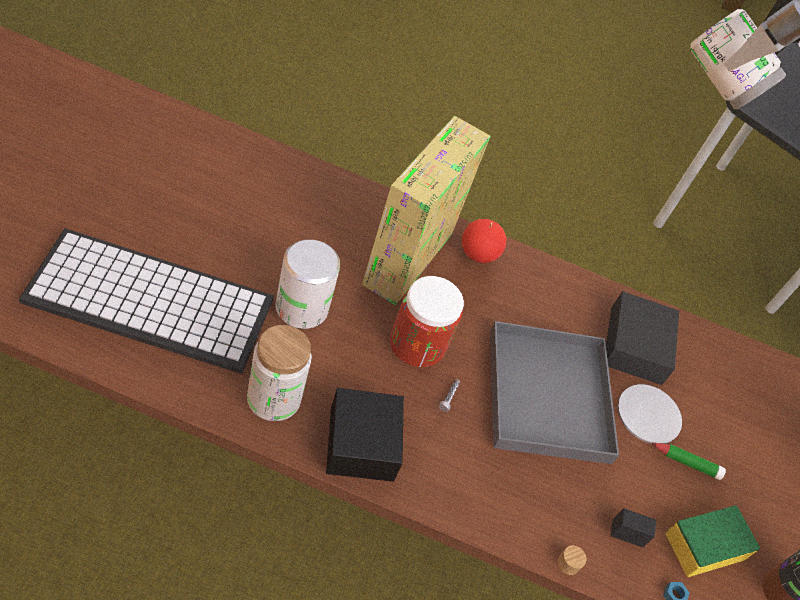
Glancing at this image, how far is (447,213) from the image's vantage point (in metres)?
1.296

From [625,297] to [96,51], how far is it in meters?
1.793

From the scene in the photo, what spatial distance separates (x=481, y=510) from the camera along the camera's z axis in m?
1.162

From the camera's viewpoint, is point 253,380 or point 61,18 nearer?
point 253,380

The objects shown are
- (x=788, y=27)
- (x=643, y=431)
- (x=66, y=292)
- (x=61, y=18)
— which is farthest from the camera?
(x=61, y=18)

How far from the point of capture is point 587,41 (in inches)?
120.97

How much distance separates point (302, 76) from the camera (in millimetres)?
2666

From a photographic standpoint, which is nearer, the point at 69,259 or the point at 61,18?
the point at 69,259

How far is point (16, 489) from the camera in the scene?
1779 millimetres

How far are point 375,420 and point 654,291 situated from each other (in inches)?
58.87

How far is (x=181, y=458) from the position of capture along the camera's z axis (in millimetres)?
1889

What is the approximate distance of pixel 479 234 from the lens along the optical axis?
53.80 inches

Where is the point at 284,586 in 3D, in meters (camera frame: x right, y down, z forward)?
(-0.222, 0.550, 1.777)

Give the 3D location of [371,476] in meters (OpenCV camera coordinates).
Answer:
(-0.035, 0.219, 1.148)

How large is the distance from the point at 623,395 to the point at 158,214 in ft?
2.343

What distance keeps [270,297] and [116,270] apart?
20.8cm

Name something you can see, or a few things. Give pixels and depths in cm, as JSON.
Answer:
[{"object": "box", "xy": [424, 208], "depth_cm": 116.9}]

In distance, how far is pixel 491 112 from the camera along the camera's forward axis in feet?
9.021
